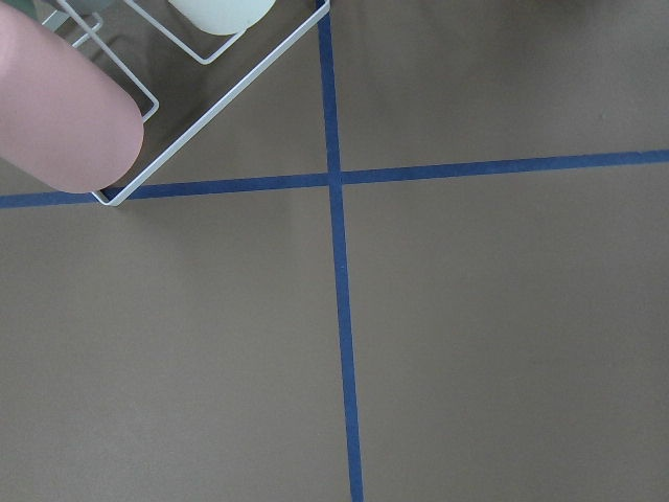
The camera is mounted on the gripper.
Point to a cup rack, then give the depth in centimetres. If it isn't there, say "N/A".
x=221, y=105, 36.8cm
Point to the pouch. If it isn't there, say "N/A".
N/A
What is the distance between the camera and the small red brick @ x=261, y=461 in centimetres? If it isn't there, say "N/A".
N/A
